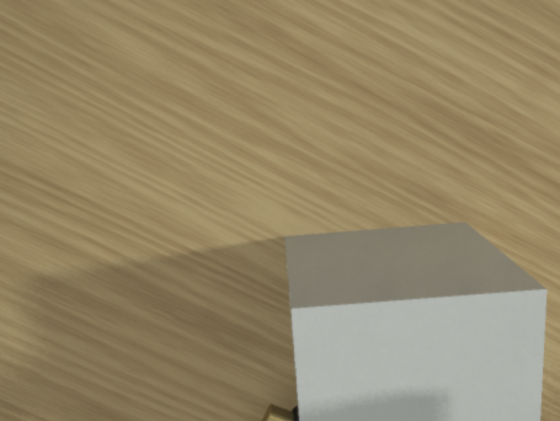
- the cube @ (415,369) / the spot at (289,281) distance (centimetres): 3
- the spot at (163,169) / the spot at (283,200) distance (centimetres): 3
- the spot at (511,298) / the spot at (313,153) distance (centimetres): 6
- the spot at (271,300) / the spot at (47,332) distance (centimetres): 6
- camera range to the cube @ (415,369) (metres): 0.11
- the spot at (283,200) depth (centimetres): 14
